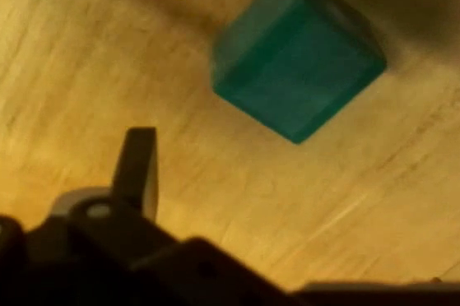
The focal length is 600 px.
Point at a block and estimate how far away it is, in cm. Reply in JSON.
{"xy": [299, 61], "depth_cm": 16.9}
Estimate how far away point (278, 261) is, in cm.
26.0
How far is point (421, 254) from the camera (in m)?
0.26
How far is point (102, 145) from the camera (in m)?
0.23
